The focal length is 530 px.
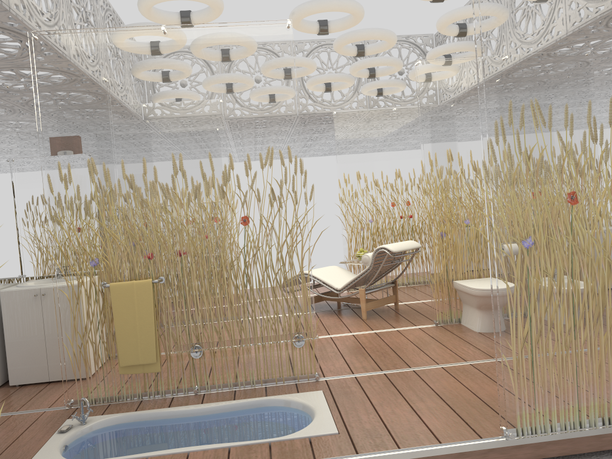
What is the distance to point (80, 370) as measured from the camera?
369 centimetres

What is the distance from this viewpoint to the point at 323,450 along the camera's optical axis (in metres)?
2.77

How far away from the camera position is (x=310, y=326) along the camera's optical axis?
12.6 ft

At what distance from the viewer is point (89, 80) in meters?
3.64

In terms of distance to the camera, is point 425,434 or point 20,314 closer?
point 425,434

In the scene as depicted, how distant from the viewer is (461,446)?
270cm

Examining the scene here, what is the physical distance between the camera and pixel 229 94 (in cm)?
373

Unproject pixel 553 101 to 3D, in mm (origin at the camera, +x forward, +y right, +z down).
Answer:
(2662, 1244, -644)

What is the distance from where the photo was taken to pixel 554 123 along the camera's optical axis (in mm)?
2667

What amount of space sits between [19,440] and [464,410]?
2.69 metres

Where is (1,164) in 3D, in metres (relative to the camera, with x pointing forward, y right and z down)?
(4.76, -2.74, -0.58)

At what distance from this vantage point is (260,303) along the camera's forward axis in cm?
380

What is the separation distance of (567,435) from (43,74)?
12.7 ft

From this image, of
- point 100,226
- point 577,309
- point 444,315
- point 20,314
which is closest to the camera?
point 577,309

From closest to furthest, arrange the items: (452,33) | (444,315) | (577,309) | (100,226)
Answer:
(577,309)
(100,226)
(444,315)
(452,33)

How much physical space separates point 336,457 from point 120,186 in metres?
2.28

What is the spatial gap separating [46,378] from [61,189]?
1.71 meters

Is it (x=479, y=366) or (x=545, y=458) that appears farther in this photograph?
(x=479, y=366)

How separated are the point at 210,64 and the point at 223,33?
0.24 meters

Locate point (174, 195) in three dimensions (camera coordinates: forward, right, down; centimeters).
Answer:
(372, -92, -24)

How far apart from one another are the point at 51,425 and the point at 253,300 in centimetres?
152

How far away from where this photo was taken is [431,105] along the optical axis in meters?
5.15

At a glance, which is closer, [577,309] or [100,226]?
[577,309]
